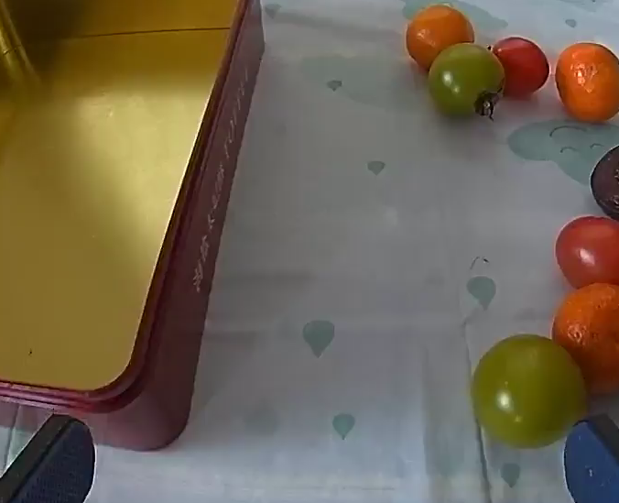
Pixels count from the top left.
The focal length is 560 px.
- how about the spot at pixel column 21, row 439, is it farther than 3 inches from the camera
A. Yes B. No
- A
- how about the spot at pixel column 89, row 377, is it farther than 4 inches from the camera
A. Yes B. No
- A
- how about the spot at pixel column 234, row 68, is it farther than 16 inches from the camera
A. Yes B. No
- B
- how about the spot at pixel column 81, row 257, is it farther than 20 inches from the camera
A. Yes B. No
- B
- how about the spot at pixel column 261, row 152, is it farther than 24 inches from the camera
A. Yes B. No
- B
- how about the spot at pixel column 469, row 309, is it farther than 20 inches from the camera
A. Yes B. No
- B
